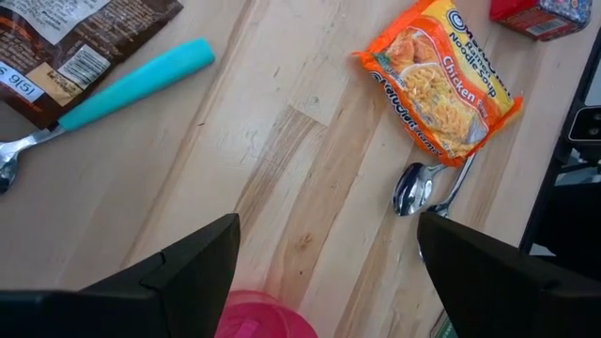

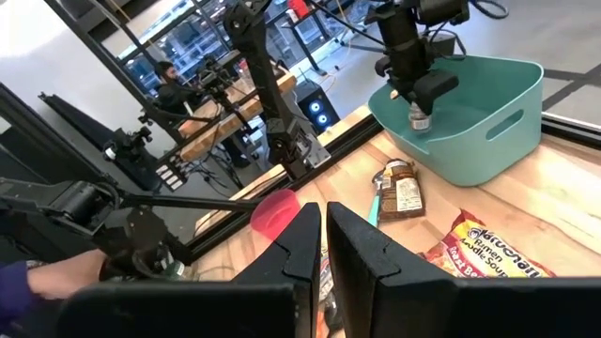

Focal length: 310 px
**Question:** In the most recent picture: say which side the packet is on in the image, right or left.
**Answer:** right

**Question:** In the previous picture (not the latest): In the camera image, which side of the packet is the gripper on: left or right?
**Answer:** left

